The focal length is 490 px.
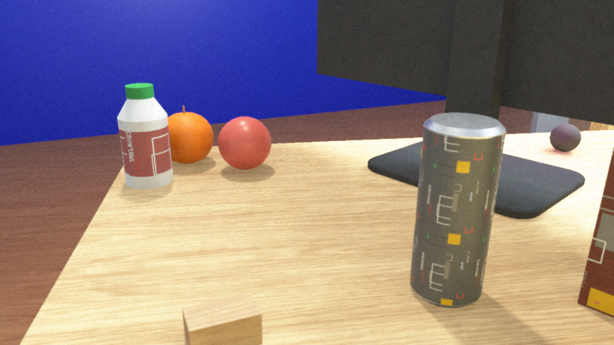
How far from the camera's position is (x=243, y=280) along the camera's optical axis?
388 mm

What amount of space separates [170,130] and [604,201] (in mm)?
470

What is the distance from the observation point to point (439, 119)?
33.3 cm

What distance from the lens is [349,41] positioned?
2.299ft

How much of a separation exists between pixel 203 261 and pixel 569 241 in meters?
0.331

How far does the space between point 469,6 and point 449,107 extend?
0.114 m

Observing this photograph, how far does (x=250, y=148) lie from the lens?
0.590 m

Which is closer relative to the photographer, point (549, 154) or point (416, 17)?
point (416, 17)

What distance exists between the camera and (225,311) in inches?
12.34

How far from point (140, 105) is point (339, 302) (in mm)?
322

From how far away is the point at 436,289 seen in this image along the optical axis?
35.0 centimetres

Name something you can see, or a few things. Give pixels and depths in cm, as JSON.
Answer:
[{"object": "block", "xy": [223, 322], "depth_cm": 30.4}, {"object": "ball", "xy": [244, 143], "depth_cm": 58.8}, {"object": "monitor", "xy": [484, 72], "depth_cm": 53.7}, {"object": "can", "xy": [455, 207], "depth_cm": 32.5}]

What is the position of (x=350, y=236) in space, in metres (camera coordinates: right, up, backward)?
(0.041, -0.060, -0.459)

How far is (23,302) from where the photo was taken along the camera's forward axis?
1.723 meters

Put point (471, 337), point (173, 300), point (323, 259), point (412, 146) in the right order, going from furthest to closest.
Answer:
point (412, 146), point (323, 259), point (173, 300), point (471, 337)

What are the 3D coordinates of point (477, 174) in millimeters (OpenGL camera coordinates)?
(110, -2, -316)

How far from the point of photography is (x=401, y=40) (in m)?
0.636

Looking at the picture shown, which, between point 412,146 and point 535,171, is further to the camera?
point 412,146
